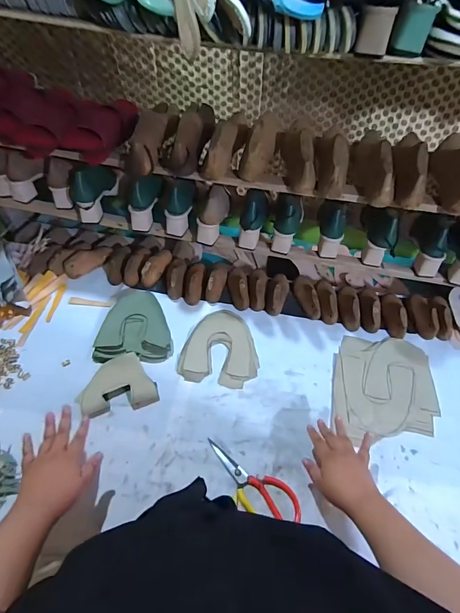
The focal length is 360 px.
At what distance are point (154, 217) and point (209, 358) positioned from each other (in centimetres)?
41.7

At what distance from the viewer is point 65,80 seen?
103.4cm

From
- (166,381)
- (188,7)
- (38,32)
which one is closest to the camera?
(188,7)

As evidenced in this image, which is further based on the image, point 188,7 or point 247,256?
point 247,256

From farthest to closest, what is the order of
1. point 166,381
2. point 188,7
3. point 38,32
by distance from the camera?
point 38,32 → point 166,381 → point 188,7

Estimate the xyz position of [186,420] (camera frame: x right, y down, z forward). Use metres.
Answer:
(-0.090, 0.235, 0.751)

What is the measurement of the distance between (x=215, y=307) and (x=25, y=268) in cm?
51.8

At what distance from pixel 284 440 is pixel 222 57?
93.4cm

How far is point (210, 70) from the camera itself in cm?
93.6

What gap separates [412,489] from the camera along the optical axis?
2.234 ft

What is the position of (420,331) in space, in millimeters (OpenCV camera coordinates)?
(474, 63, 886)

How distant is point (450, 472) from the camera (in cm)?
70.0

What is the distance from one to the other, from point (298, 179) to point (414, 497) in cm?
64.9

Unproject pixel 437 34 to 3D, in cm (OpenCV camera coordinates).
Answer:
(30.9, -40.6, 52.1)

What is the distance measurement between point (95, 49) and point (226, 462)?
1107mm

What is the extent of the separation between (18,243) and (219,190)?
0.603m

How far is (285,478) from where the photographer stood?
0.685 metres

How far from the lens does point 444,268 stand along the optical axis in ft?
2.819

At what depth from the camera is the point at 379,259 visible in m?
0.881

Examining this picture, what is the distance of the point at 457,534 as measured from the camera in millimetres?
635

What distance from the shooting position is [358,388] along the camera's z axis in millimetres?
797

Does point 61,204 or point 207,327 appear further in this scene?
point 61,204

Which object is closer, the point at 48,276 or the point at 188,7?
the point at 188,7
